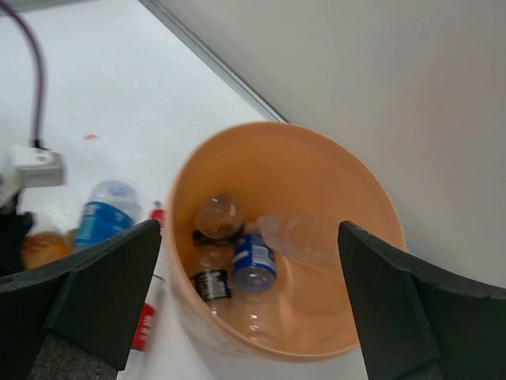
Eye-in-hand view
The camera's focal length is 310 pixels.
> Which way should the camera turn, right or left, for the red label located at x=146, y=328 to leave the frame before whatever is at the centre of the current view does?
Right
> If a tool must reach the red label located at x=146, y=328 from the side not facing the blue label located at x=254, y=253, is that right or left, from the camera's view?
Left
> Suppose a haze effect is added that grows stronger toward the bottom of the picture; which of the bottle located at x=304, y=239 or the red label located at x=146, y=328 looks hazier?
The red label
